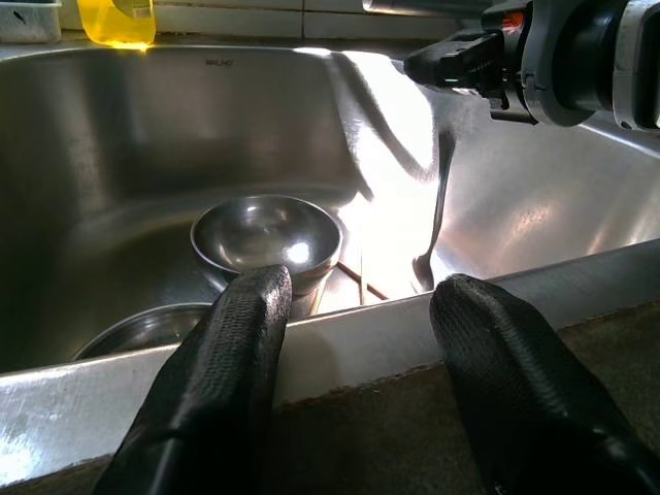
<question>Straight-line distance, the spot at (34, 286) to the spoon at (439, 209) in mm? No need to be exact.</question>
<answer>approx. 409 mm</answer>
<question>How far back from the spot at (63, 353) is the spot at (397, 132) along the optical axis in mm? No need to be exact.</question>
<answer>approx. 173 mm</answer>
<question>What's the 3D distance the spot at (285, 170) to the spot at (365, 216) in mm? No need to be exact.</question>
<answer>approx. 123 mm</answer>
